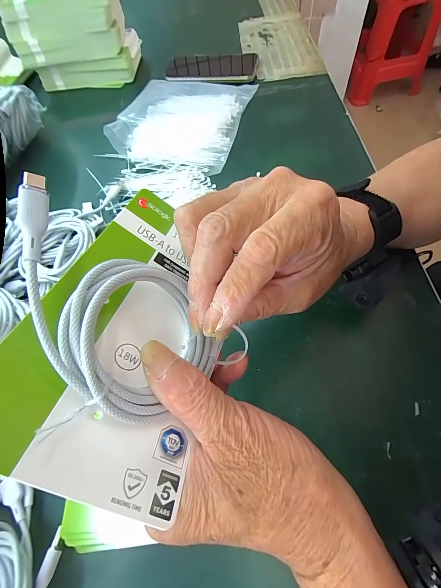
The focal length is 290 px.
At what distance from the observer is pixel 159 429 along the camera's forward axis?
0.473 feet

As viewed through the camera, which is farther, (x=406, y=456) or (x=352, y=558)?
(x=406, y=456)

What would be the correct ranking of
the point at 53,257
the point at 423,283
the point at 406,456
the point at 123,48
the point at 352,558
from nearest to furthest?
the point at 352,558
the point at 406,456
the point at 423,283
the point at 53,257
the point at 123,48

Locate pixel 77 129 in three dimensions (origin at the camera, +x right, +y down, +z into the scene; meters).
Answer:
(-0.245, -0.282, 0.492)

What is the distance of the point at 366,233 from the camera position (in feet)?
0.716

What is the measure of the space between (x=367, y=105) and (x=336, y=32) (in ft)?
1.566

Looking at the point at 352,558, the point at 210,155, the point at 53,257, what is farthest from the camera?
the point at 210,155

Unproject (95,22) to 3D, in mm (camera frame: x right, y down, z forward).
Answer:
(-187, -407, 430)

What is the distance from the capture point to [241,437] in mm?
138

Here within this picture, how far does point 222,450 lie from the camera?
0.442ft

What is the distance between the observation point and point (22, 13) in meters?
0.424

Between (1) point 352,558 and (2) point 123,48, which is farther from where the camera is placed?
(2) point 123,48

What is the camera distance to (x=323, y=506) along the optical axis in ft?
0.431

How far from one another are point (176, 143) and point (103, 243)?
30.3 cm

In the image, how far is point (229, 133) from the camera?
408 millimetres

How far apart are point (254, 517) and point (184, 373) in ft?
0.227

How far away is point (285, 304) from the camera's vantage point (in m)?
0.172

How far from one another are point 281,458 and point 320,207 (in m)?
0.122

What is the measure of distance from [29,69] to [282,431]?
0.669m

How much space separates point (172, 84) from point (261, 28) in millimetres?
237

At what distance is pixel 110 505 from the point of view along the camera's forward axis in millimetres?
115

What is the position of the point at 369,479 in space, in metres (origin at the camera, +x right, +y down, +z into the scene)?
(0.119, 0.148, 0.229)

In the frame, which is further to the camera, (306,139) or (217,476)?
(306,139)
